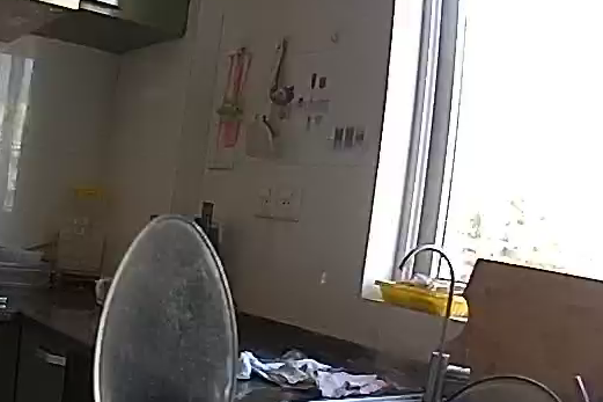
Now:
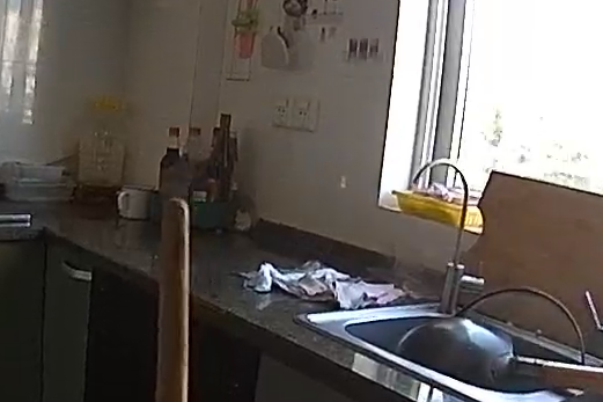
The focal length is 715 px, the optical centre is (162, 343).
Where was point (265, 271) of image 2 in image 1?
[244, 359]
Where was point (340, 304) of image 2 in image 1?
[322, 392]
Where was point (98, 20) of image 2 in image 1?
[84, 106]
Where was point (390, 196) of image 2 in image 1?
[374, 286]
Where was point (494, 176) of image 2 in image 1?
[481, 264]
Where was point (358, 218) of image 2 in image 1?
[340, 310]
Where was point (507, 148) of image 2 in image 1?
[491, 241]
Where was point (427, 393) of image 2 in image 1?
out of view
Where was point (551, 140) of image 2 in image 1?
[537, 227]
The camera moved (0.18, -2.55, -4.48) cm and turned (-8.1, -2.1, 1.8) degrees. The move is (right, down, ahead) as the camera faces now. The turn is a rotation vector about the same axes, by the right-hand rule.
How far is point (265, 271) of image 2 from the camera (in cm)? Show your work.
Match in image 1: (244, 359)
Lens distortion: small
With the camera's turn undone = (244, 359) rotated by (8.1, 2.1, -1.8) degrees = (270, 254)
Shift in y = 254 − 271 = -17 px
Pixels from centre = 254 − 343 = -89 px
Depth = (focal length × move down − pixels from centre × move ahead) / shift = (715 × (-2.55) − (-89) × (-4.48)) / (-17) = (-1823.25 − 398.72) / (-17) = -2221.97 / (-17) = 130.7 cm
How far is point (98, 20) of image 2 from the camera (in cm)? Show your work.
Match in image 1: (84, 106)
Lens distortion: too large to triangulate
Estimated depth ≈ 226.2 cm
